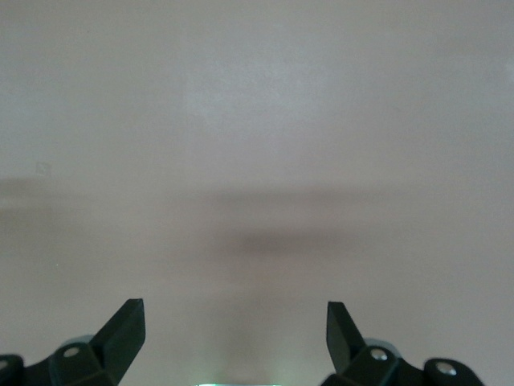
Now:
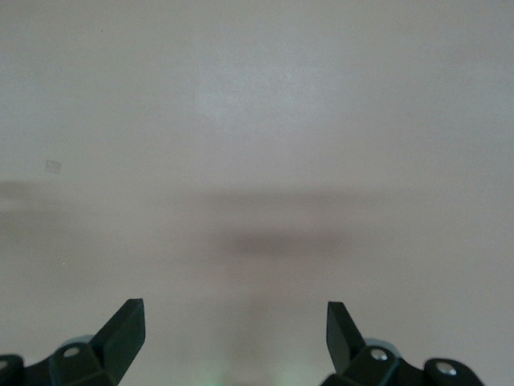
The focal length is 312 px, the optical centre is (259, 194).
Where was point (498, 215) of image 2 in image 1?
[489, 207]
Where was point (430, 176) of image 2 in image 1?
[420, 170]
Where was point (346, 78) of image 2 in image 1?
[333, 73]
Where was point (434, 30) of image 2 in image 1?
[420, 22]
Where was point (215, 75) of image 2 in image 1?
[202, 74]
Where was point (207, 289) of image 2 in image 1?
[201, 287]
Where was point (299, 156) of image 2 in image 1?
[289, 153]
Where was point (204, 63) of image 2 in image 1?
[190, 62]
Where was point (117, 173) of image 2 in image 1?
[108, 174]
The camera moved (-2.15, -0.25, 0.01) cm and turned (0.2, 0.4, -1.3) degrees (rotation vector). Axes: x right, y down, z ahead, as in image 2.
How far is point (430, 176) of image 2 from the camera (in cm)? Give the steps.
Match in image 1: (420, 170)
Lens distortion: small
Without the rotation = (420, 170) rotated by (-0.2, -0.4, 1.3) degrees = (418, 175)
Disparity in x = 418 - 430 = -12 px
Pixels from centre = 418 - 259 = 159 px
Depth = (focal length * move right - pixels from centre * move ahead) / disparity = (312 * (-2.15) - 159 * 0.01) / (-12) = (-670.8 - 1.59) / (-12) = -672.39 / (-12) = 56.0 cm
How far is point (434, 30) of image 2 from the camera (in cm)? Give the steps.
Match in image 1: (420, 22)
Lens distortion: small
Without the rotation = (420, 22) rotated by (-0.2, -0.4, 1.3) degrees = (421, 28)
Disparity in x = 421 - 434 = -13 px
Pixels from centre = 421 - 259 = 162 px
Depth = (focal length * move right - pixels from centre * move ahead) / disparity = (312 * (-2.15) - 162 * 0.01) / (-13) = (-670.8 - 1.62) / (-13) = -672.42 / (-13) = 51.7 cm
